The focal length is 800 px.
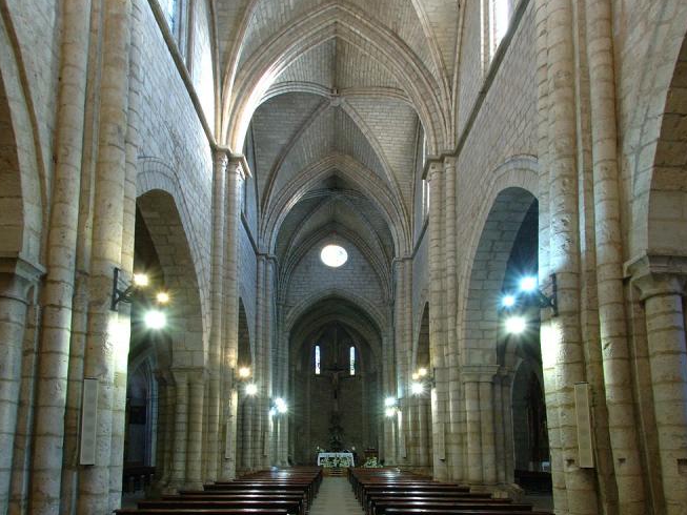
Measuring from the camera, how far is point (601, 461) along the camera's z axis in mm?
9439

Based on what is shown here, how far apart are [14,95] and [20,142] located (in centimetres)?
52

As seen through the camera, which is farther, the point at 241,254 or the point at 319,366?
the point at 319,366

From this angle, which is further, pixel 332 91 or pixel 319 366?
pixel 319 366

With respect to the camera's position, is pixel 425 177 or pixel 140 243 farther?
pixel 425 177

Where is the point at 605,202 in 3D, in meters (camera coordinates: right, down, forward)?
(3.20, -0.67, 9.73)

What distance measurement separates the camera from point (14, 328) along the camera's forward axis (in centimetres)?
898

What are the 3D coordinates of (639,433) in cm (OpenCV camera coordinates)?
(336, 200, 905)

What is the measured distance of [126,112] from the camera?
1130 centimetres

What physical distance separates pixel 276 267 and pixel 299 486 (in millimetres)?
22947

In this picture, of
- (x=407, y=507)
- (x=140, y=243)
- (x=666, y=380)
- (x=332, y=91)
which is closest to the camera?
(x=666, y=380)

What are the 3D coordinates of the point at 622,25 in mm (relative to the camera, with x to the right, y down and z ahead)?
(3518, -2927, 10066)

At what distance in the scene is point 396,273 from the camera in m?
36.3

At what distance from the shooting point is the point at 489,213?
54.3 ft

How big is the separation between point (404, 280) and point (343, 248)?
34.4 feet

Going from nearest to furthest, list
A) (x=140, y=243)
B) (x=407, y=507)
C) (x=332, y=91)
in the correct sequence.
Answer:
(x=407, y=507), (x=140, y=243), (x=332, y=91)

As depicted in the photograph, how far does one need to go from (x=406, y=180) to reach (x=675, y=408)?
23924 mm

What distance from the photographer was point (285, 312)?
4235cm

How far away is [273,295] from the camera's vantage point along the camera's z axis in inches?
1446

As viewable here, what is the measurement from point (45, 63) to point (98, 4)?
169 centimetres

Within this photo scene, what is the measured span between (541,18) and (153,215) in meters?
8.49

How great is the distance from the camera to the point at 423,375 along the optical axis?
28357 millimetres

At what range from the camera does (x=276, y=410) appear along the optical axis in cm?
3651
